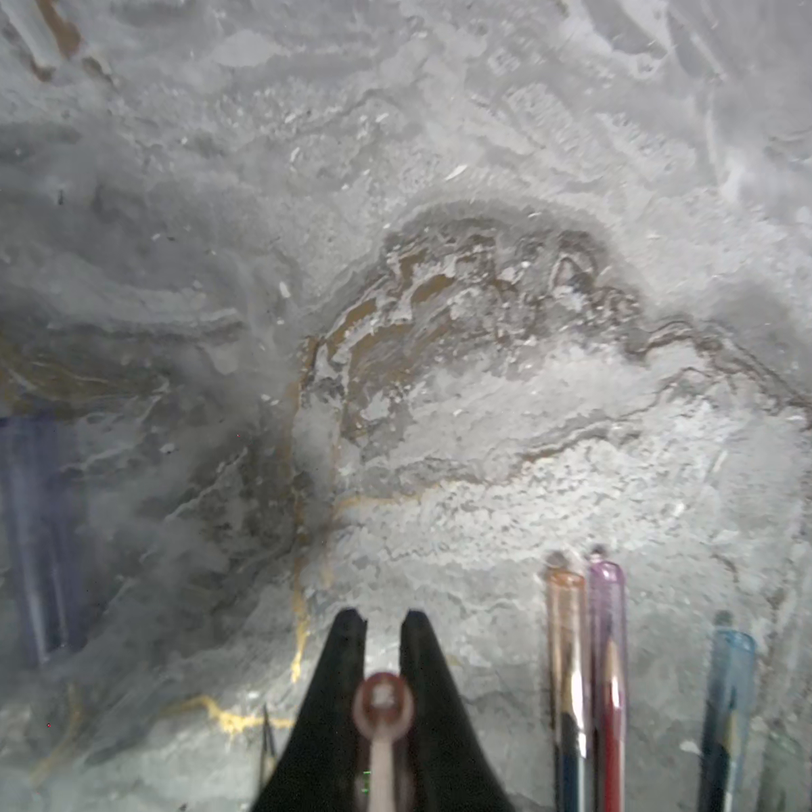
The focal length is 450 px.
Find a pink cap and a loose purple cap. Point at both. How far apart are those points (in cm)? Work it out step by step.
Pink cap: pixel (385, 702), depth ≈ 7.0 cm
Loose purple cap: pixel (36, 536), depth ≈ 9.4 cm
Difference across the image ≈ 7.4 cm
Depth difference = 9.4 - 7.0 = 2.4 cm
Straight-line distance = √(difference across the image² + depth difference²) = √(7.4² + 2.4²) = 7.8 cm
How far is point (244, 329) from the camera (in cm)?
10.9
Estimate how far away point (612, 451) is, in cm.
14.7
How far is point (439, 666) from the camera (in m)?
0.08
